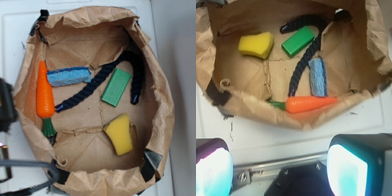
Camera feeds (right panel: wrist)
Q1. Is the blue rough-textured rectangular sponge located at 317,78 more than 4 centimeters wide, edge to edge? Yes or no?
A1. No.

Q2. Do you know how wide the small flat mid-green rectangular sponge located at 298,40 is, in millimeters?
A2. About 31 millimeters across.

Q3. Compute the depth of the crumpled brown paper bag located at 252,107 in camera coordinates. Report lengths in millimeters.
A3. That's 138 millimeters.

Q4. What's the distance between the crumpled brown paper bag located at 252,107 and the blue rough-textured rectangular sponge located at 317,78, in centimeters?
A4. Approximately 14.4 centimeters.

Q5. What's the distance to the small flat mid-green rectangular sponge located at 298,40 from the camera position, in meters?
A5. Depth: 0.254 meters.

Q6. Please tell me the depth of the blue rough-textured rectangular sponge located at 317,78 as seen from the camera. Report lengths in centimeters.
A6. 23.3 centimeters or so.

